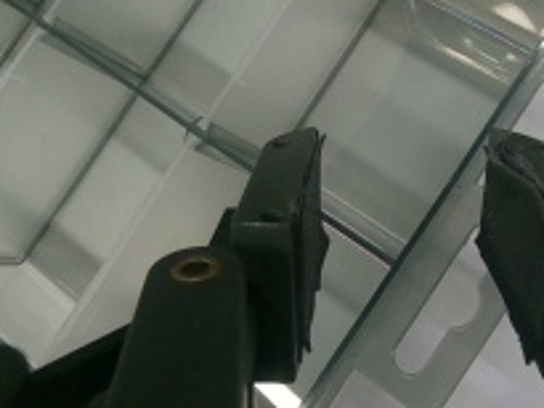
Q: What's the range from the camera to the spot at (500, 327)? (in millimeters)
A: Around 132 millimeters.
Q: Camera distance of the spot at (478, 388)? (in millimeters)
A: Around 133 millimeters.
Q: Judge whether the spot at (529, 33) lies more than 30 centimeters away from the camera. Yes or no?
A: No.
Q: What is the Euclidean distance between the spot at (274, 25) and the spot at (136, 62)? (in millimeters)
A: Around 63 millimeters.
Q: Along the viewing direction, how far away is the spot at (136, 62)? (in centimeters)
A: Around 16.6 centimeters.
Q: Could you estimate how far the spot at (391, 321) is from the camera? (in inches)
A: Around 4.3 inches.
